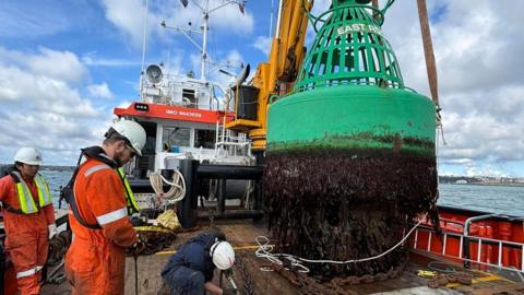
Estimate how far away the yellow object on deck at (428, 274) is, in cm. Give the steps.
Edges: (417, 272), (436, 275)
Physical size ≈ 21.9 cm
Apparent size = √((436 - 417)² + (275 - 272)²) = 19 px
Focal length ≈ 320 px
Depth = focal length × physical size / apparent size = 320 × 21.9 / 19 = 368.8 cm
